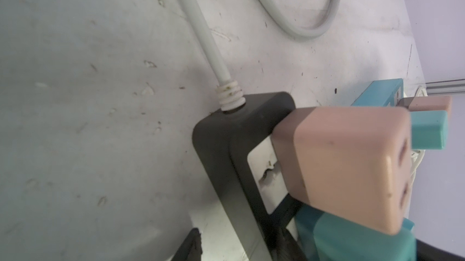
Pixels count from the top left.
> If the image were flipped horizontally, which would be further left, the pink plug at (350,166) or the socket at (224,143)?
the pink plug
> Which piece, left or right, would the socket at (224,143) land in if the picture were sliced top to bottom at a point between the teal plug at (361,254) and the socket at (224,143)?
left
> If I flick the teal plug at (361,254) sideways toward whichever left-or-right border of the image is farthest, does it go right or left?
left
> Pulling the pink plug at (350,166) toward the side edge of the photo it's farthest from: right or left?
left
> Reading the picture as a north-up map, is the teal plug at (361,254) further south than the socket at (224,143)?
yes
